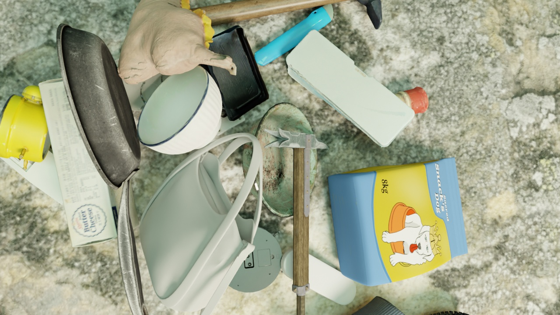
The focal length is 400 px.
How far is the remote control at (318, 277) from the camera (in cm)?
59.6
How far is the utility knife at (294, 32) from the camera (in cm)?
61.7
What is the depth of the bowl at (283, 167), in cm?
56.3
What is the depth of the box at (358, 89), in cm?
58.2
